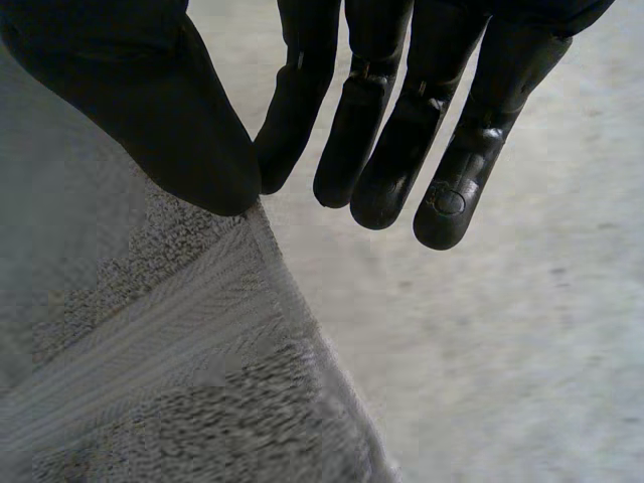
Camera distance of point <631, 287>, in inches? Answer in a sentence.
Measured from the camera, point <631, 287> is 25.9 in away.
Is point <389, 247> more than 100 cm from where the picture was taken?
No.
